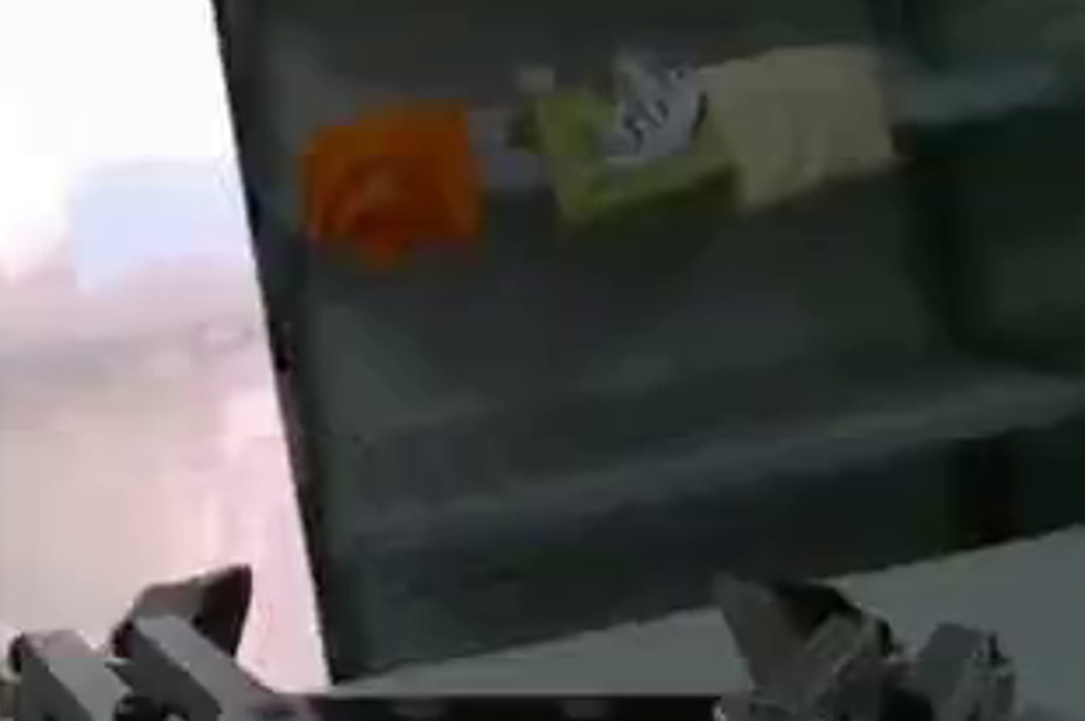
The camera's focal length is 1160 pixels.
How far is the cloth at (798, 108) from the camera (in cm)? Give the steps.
Actual size ≈ 14.9 cm
Opposite edges: (781, 51), (822, 182)
Size in the image = √((822 − 781)² + (182 − 51)²) = 137 px
Distance = focal length × actual size ÷ size in the image = 1160 × 14.9 ÷ 137 = 126.2 cm
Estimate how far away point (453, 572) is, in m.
1.605
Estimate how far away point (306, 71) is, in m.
1.575
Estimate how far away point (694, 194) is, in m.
1.224
